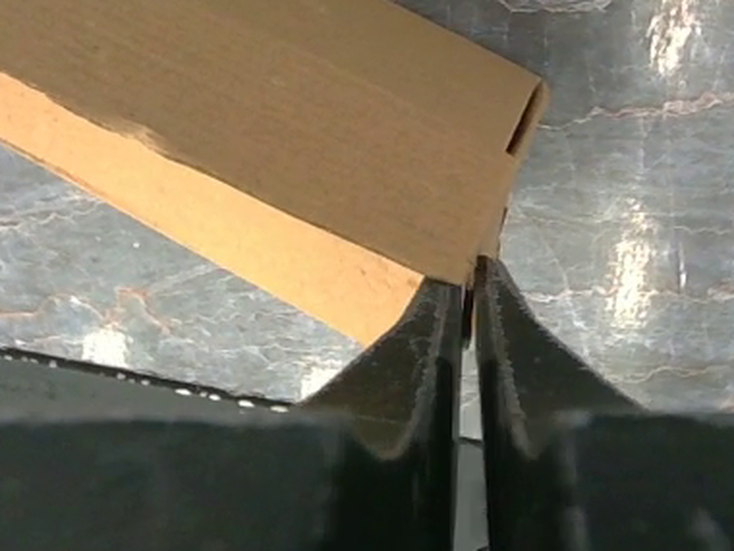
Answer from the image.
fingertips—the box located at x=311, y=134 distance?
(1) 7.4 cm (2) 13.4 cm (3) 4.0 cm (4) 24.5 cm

3

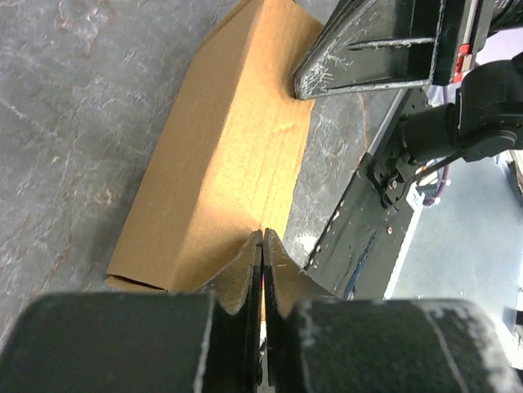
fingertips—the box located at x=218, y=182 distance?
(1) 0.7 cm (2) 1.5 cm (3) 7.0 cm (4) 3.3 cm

4

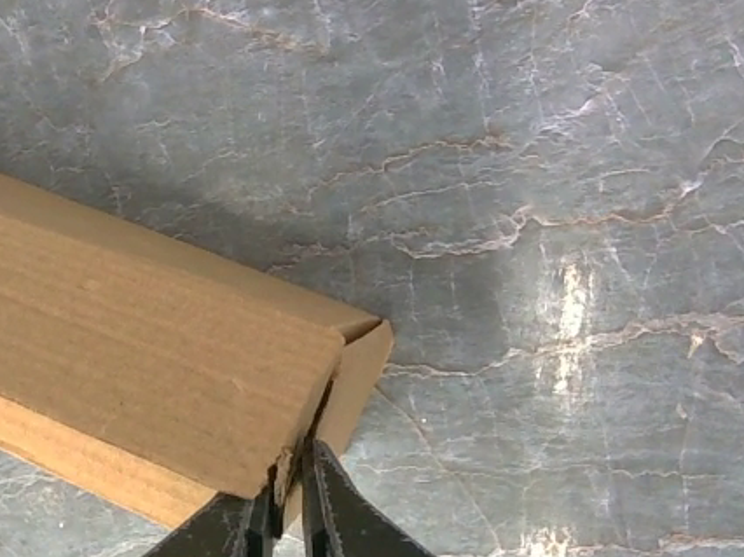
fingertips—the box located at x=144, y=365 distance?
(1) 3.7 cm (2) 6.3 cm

1

